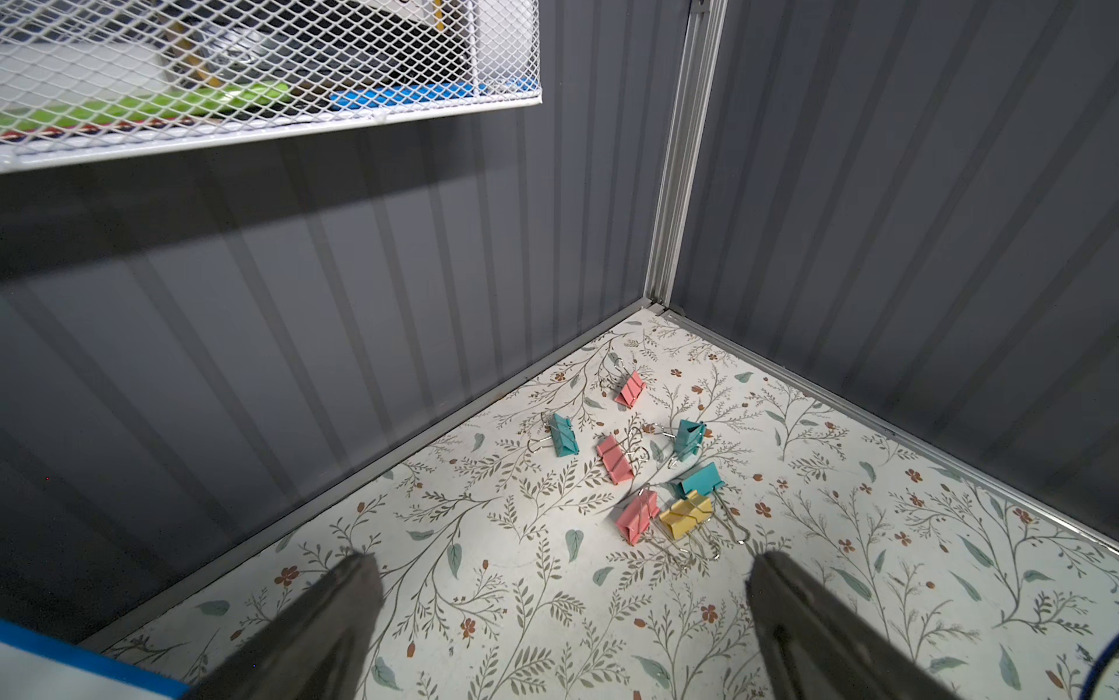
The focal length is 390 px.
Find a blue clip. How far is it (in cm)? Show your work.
Location: (565, 443)
Edges: (556, 414), (568, 455)
Size in pixels = sqrt((568 - 556)^2 + (455 - 414)^2) = 43 px
True size ≈ 4.9 cm
Distance from the camera = focal length * true size / size in pixels = 390 * 4.9 / 43 = 44.4 cm
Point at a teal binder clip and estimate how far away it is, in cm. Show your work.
Location: (701, 479)
Edges: (679, 494), (717, 473)
Size in pixels = sqrt((717 - 679)^2 + (494 - 473)^2) = 43 px
True size ≈ 5.0 cm
Distance from the camera = focal length * true size / size in pixels = 390 * 5.0 / 43 = 45.3 cm
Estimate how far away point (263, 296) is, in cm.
33.0
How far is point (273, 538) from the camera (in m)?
0.403
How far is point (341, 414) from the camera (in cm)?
43.1
